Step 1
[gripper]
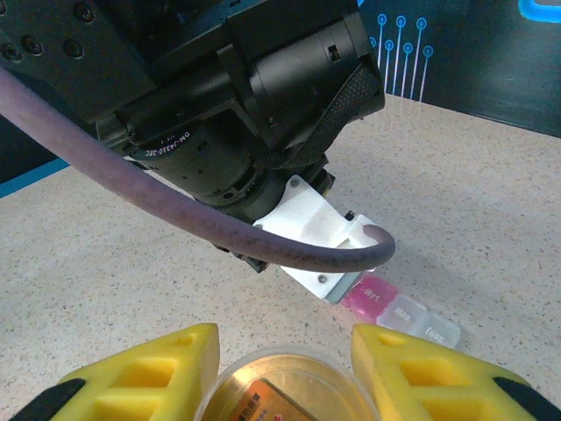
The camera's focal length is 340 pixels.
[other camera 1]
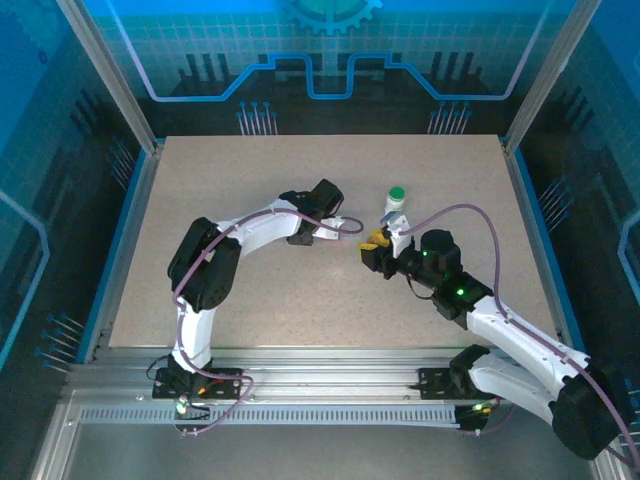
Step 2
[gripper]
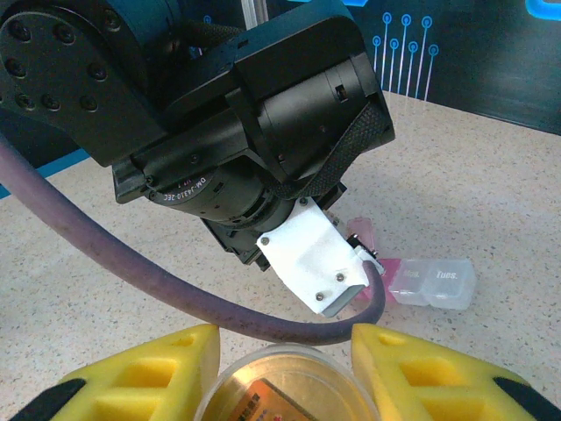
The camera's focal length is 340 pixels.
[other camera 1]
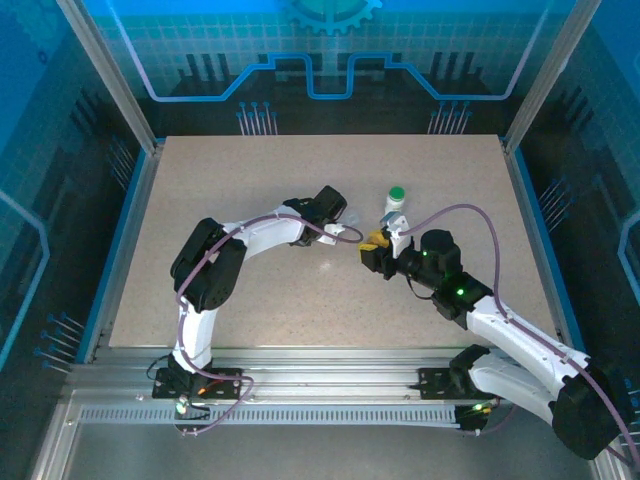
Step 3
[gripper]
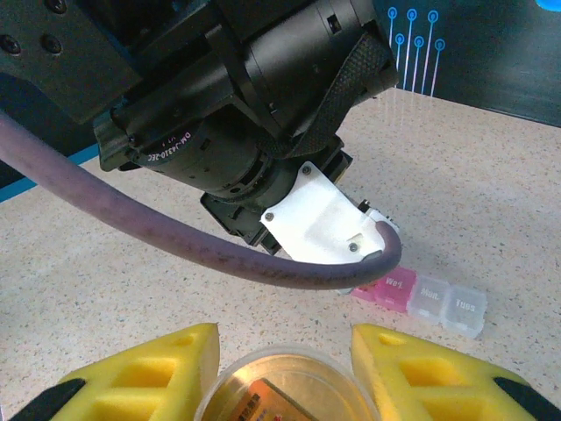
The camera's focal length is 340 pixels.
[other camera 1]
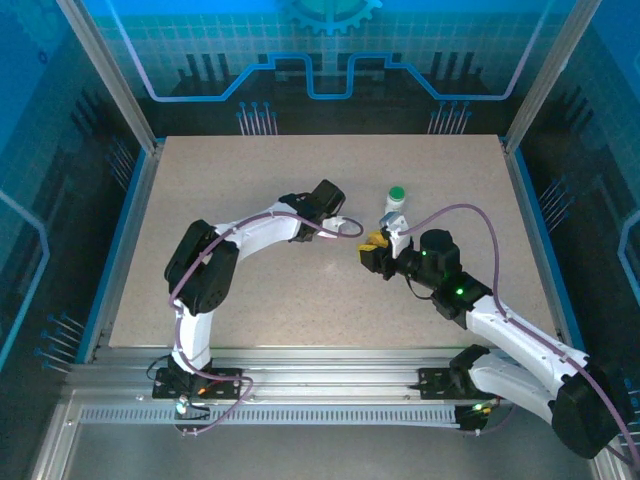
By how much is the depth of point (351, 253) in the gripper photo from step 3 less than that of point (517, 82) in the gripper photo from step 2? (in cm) 26.7 centimetres
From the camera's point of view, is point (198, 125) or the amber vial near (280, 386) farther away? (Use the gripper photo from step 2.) point (198, 125)
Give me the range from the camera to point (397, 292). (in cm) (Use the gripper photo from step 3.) 30.3 centimetres
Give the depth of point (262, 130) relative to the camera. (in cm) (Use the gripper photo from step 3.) 17.4 centimetres
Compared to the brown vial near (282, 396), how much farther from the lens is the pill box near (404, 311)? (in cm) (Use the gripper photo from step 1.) 22.1 centimetres
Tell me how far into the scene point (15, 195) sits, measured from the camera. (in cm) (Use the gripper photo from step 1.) 55.9 centimetres
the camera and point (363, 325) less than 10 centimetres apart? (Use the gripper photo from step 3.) yes
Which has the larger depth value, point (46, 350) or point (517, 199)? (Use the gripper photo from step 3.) point (517, 199)
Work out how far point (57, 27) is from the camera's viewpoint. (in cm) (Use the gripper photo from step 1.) 12.1 centimetres
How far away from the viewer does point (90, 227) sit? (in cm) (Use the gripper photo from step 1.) 47.0 centimetres
